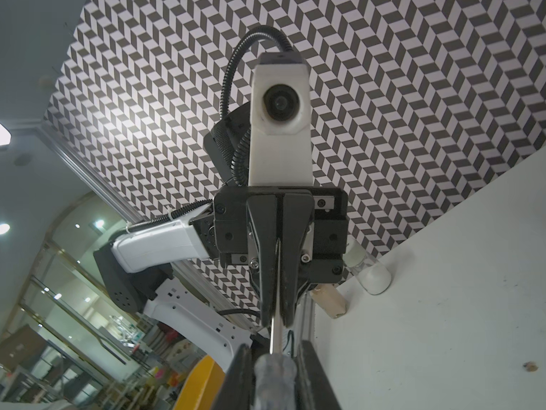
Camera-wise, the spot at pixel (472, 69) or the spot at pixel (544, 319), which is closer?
spot at pixel (544, 319)
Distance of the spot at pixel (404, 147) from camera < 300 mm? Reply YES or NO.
NO
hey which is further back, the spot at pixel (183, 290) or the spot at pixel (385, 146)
spot at pixel (385, 146)
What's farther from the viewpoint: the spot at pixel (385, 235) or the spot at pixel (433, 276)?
spot at pixel (385, 235)
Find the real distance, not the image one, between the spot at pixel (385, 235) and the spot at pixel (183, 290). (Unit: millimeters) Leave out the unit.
511
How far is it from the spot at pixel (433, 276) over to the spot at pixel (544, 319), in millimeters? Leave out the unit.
156
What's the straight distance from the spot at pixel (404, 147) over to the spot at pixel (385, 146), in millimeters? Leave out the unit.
43
